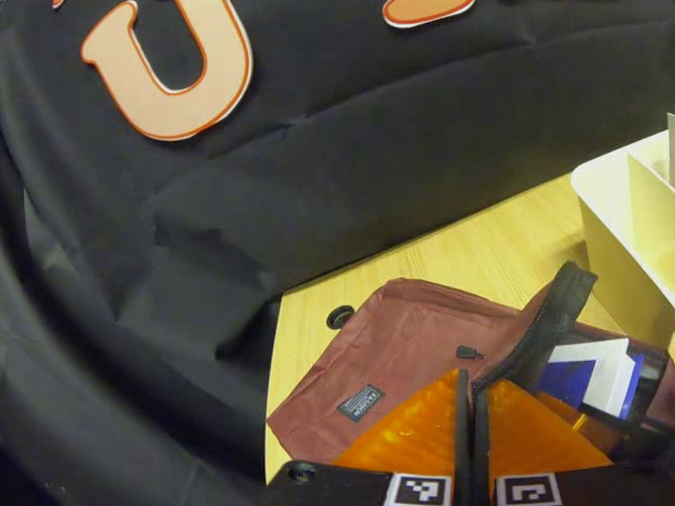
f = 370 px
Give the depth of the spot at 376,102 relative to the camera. Around 46.1 centimetres.
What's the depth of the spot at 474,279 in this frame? Around 52.4 centimetres.
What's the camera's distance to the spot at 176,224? Around 59.9 centimetres.
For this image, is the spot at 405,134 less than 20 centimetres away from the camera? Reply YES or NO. NO.
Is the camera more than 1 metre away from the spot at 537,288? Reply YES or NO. NO.
